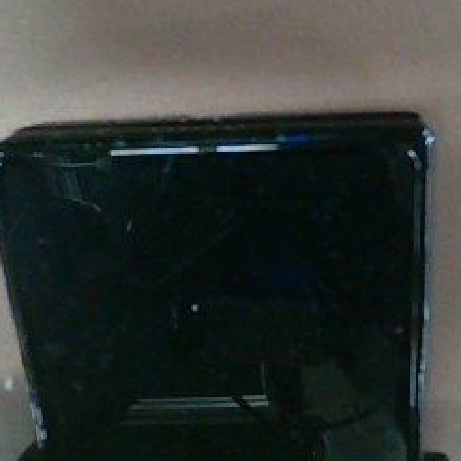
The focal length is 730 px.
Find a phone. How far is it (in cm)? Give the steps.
Location: (218, 287)
Edge pixels: (30, 386), (420, 386)
Span in the image = 420 - 30 = 390 px
Actual span: about 6.9 cm
Distance = focal length * actual span / span in the image = 730 * 6.9 / 390 = 12.9 cm
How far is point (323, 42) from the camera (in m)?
0.117
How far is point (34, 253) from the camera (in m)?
0.119
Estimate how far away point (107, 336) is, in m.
0.124
